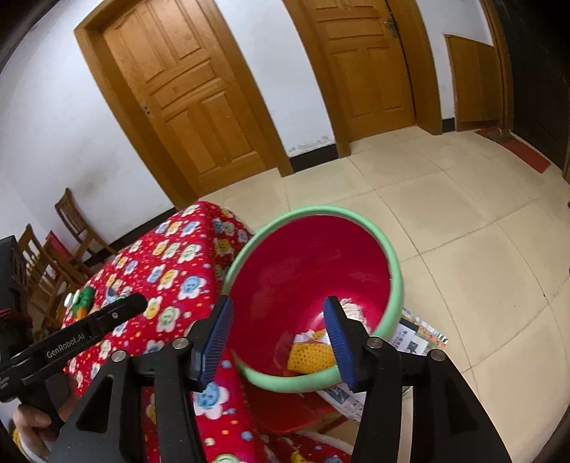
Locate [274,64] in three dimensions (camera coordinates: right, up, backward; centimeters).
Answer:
(-3.3, 107.1, -99.3)

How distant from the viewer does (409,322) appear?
36.9 cm

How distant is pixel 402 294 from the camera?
0.193 metres

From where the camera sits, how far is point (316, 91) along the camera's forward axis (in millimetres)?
1135

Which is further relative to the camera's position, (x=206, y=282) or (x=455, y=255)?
(x=455, y=255)

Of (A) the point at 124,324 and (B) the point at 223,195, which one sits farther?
(B) the point at 223,195

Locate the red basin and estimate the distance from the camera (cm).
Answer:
(392, 281), 20.0 cm

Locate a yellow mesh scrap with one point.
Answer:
(312, 356)

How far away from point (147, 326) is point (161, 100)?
1686 mm

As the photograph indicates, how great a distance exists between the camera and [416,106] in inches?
52.50

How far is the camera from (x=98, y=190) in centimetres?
140.8

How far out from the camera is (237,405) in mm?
149

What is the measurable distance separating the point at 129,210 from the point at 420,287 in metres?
2.127

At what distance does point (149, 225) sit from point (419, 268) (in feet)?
6.643

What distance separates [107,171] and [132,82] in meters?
0.751

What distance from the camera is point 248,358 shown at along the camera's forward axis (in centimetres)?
27.5

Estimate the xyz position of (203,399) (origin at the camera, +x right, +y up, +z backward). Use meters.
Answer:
(-0.069, -0.140, -0.153)

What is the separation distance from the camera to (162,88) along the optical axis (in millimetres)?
1146

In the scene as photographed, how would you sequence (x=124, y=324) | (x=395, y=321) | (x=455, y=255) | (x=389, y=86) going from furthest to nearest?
(x=389, y=86), (x=455, y=255), (x=124, y=324), (x=395, y=321)
